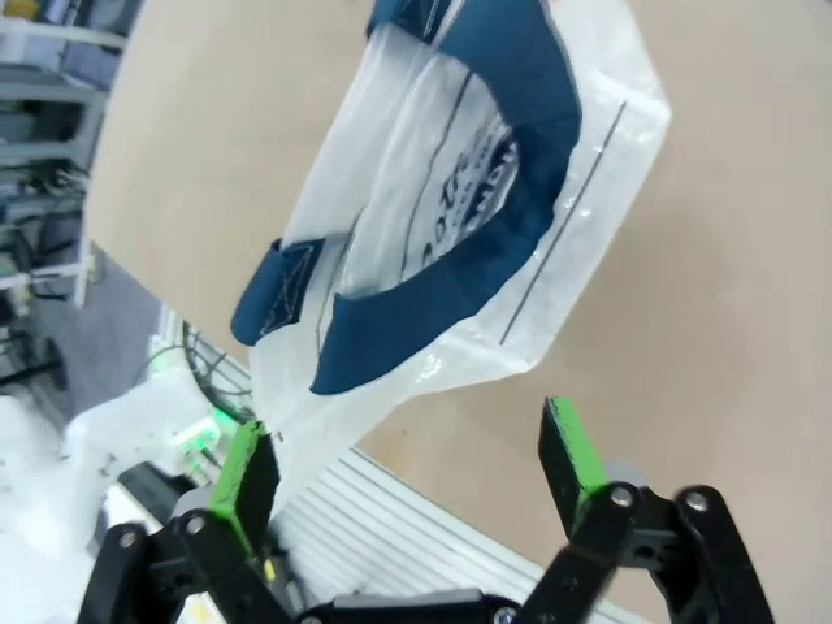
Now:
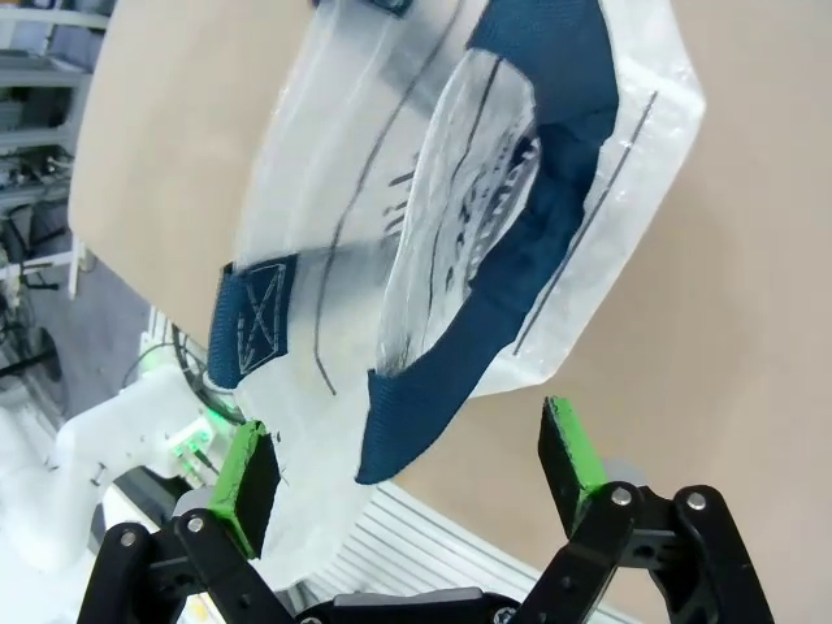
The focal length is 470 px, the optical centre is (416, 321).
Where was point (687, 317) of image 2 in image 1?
[658, 306]
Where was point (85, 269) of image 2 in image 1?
[93, 280]
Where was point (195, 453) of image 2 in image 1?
[202, 451]
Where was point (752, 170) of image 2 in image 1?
[716, 171]
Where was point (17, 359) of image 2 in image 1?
[23, 367]
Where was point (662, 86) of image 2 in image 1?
[630, 97]
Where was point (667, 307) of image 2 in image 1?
[639, 297]
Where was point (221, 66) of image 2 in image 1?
[236, 83]
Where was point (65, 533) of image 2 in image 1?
[73, 520]
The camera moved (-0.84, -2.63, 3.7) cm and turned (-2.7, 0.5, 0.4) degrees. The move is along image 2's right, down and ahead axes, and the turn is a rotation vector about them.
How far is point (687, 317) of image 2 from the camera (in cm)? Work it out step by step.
Same point in image 1: (658, 306)
Lens distortion: too large to triangulate
Estimated depth ~ 30.7 cm
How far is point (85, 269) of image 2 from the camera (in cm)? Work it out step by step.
Same point in image 1: (93, 280)
Lens distortion: too large to triangulate
Estimated depth ~ 179.8 cm
